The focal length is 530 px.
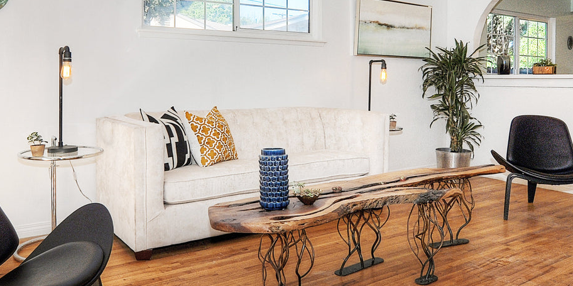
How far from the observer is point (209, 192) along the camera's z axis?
3459mm

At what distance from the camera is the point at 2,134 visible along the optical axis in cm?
354

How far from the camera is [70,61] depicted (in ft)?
11.0

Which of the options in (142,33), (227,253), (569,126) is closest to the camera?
(227,253)

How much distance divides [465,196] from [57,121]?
3.61 meters

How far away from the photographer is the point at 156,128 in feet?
10.4

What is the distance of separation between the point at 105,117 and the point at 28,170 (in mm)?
625

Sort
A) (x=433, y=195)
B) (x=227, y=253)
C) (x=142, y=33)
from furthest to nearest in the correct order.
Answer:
1. (x=142, y=33)
2. (x=227, y=253)
3. (x=433, y=195)

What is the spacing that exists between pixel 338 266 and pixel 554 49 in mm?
7280

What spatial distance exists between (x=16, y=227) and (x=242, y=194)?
61.8 inches

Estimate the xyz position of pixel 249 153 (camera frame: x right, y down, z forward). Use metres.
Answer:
(-0.30, 0.08, 4.28)

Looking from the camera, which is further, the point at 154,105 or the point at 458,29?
the point at 458,29

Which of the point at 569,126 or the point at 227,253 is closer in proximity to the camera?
the point at 227,253

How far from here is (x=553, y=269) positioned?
3136mm

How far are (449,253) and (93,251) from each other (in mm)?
2229

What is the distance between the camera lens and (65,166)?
3776 millimetres

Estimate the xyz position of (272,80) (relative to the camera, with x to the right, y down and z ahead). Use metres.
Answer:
(-0.12, -0.57, 4.80)

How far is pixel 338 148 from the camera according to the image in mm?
4714

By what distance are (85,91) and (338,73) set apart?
2501 mm

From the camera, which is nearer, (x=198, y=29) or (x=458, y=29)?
(x=198, y=29)

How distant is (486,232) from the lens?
12.7 feet

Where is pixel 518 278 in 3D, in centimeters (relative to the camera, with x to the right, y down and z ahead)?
(127, 74, 299)

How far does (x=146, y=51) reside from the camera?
160 inches
